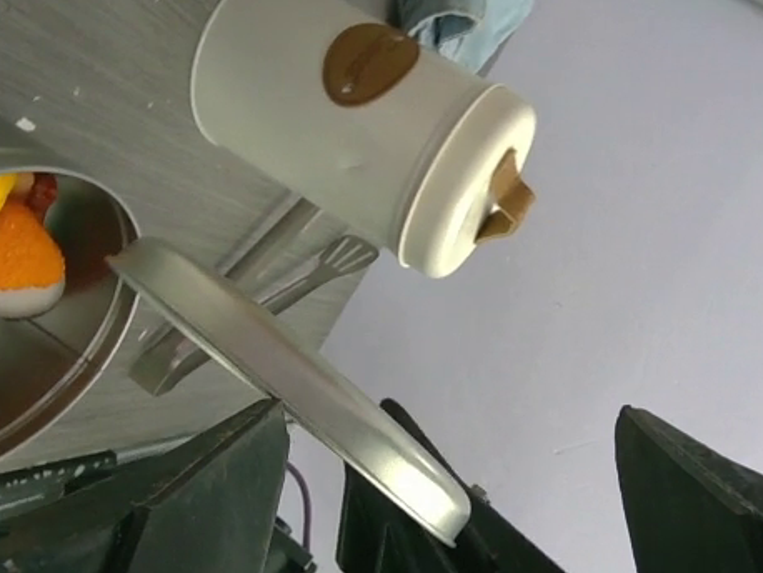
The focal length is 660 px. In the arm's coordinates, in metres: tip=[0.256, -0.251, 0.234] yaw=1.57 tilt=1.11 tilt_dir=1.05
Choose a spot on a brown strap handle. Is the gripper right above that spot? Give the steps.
Brown strap handle: at (512, 194)
Spot straight below the gripper: left of the image
Error right in the image ≈ 0.131 m
Error up in the image ≈ -0.168 m
Image right, in the arm's axes = (cos(yaw), sin(yaw)) = (cos(1.57), sin(1.57)) = (0.001, 1.000)
Image up, in the arm's axes = (-sin(yaw), cos(yaw)) = (-1.000, 0.001)
Move = error right × image right + error up × image up = 0.131 × (0.001, 1.000) + (-0.168) × (-1.000, 0.001) = (0.168, 0.131) m
New position = tip + move = (0.256, -0.251) + (0.168, 0.131) = (0.424, -0.120) m
Distance to move = √(0.168² + 0.131²) = 0.213 m
Lined up (within 0.02 m)? 0.213 ≥ 0.02, so no
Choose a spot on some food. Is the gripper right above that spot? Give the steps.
Food: at (12, 265)
Spot straight below the gripper: left of the image
Error right in the image ≈ -0.028 m, ignoring height (the point only appears right of the landing spot because of the viewpoint)
Error up in the image ≈ -0.082 m
Image right, in the arm's axes = (cos(yaw), sin(yaw)) = (cos(1.57), sin(1.57)) = (0.001, 1.000)
Image up, in the arm's axes = (-sin(yaw), cos(yaw)) = (-1.000, 0.001)
Move = error right × image right + error up × image up = -0.028 × (0.001, 1.000) + (-0.082) × (-1.000, 0.001) = (0.082, -0.028) m
New position = tip + move = (0.256, -0.251) + (0.082, -0.028) = (0.338, -0.279) m
Distance to move = √(0.082² + (-0.028)²) = 0.087 m
Lined up (within 0.02 m)? 0.087 ≥ 0.02, so no
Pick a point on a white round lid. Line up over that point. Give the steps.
White round lid: at (455, 199)
Spot straight below the gripper: left of the image
Error right in the image ≈ 0.101 m
Error up in the image ≈ -0.137 m
Image right, in the arm's axes = (cos(yaw), sin(yaw)) = (cos(1.57), sin(1.57)) = (0.001, 1.000)
Image up, in the arm's axes = (-sin(yaw), cos(yaw)) = (-1.000, 0.001)
Move = error right × image right + error up × image up = 0.101 × (0.001, 1.000) + (-0.137) × (-1.000, 0.001) = (0.137, 0.101) m
New position = tip + move = (0.256, -0.251) + (0.137, 0.101) = (0.393, -0.150) m
Distance to move = √(0.137² + 0.101²) = 0.170 m
Lined up before moving (within 0.02 m)? 0.170 ≥ 0.02, so no
